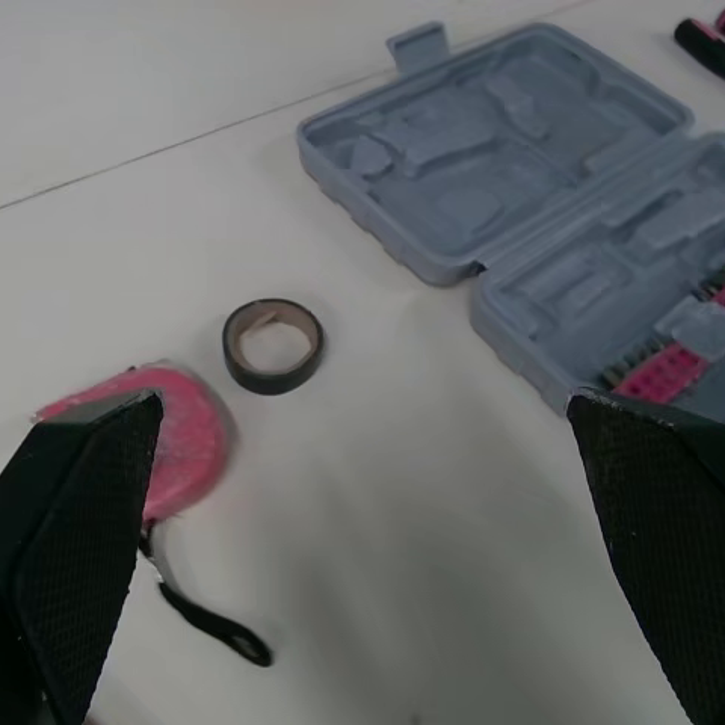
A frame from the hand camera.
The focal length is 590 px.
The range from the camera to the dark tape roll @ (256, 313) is 10.4 in.
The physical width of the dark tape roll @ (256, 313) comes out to 1.7 in.
